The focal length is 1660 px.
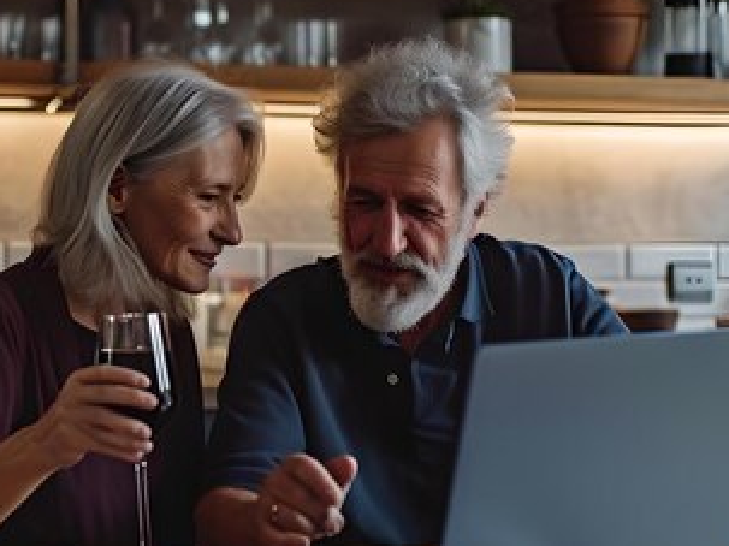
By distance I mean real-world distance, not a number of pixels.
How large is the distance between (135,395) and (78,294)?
66 cm

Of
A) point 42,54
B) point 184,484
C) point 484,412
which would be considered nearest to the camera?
point 484,412

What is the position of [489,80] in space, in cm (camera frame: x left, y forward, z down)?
(-16, 215, -25)

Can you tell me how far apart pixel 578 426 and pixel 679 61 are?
2.72 meters

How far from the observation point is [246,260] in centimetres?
390

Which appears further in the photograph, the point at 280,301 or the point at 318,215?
the point at 318,215

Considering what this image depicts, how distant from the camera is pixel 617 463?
4.49 feet

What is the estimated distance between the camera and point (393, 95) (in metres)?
2.08

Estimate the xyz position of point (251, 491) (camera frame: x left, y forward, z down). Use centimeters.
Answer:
(13, 187, 25)

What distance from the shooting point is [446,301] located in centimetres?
221

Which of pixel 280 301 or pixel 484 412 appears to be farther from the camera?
pixel 280 301

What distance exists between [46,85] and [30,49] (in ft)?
0.77

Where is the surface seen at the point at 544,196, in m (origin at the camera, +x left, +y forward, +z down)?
(-0.44, 4.13, -0.19)

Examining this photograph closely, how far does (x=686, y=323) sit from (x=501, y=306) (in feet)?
6.80

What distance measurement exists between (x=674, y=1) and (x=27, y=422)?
2.38 metres

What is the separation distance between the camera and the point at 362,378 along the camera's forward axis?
6.85 feet

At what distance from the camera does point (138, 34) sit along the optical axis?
12.4 feet

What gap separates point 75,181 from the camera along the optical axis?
210 cm

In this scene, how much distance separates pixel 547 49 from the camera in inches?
163

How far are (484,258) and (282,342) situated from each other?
1.11ft

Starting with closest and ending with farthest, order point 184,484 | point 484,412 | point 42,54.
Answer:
point 484,412 → point 184,484 → point 42,54

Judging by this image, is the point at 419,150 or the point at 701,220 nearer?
the point at 419,150

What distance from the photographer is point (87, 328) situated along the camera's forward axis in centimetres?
207
